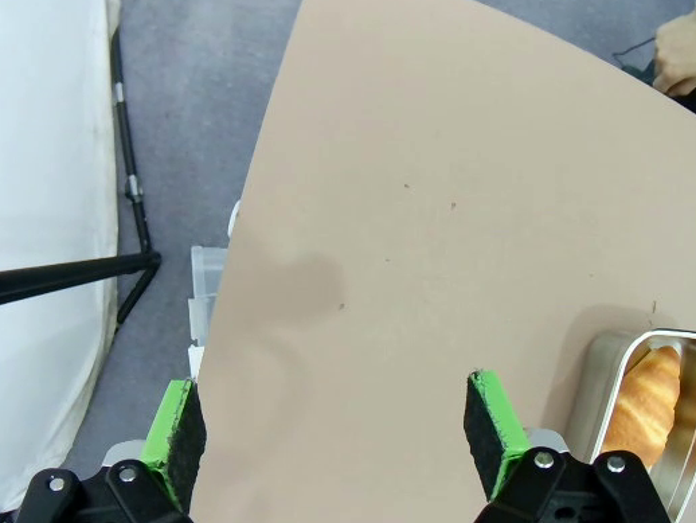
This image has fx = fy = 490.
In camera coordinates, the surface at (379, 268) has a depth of 11.8 inches.
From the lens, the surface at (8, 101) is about 26.2 inches away.
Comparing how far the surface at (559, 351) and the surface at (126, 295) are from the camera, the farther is the surface at (126, 295).
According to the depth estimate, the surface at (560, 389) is 12.7 inches from the camera.
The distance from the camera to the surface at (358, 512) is 12.3 inches.
